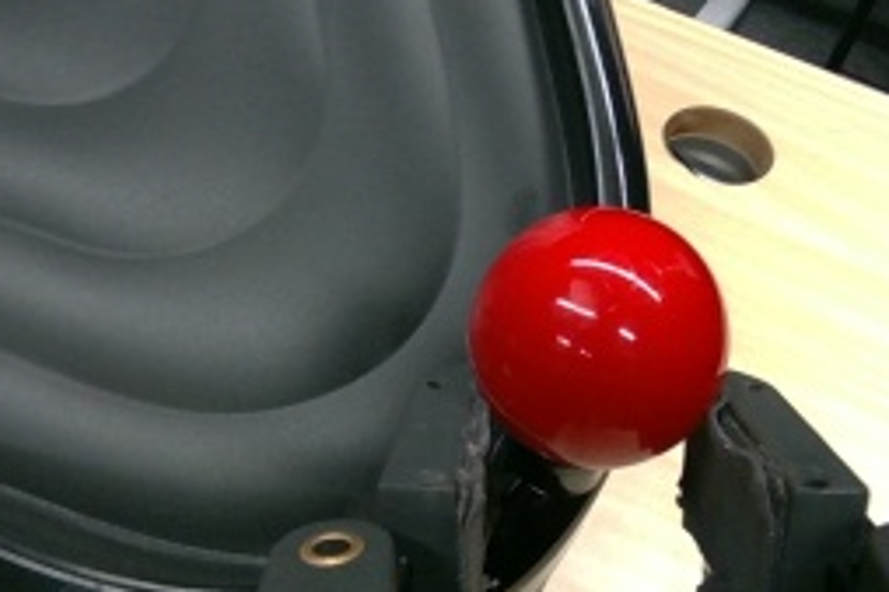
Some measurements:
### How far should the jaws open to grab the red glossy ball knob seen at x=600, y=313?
1.2 inches

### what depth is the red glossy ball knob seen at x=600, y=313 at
The camera is 3.3 inches from the red glossy ball knob seen at x=600, y=313.

